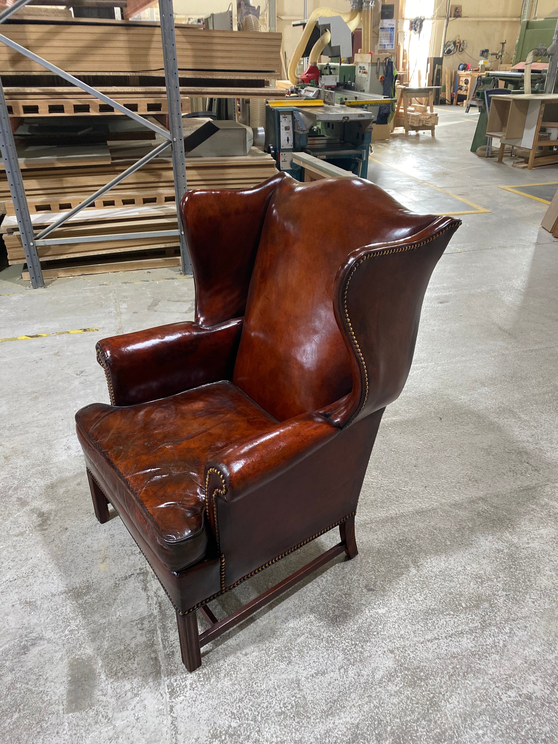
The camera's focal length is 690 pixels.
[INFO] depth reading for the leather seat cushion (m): 1.7
